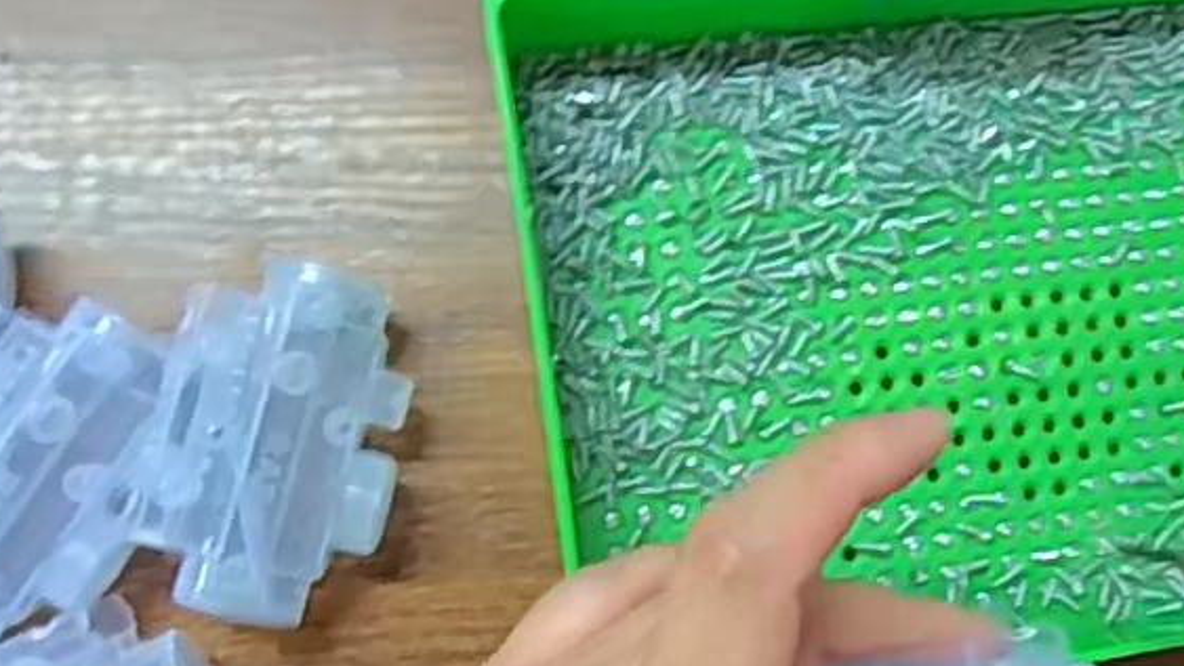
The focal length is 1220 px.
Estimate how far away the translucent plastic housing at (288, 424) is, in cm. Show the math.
Edges: (279, 265), (279, 630)
Physical span ≈ 7.3 cm
Span in pixels = 630 - 265 = 365 px
Depth = focal length · physical span / span in pixels = 1220 · 7.3 / 365 = 24.4 cm
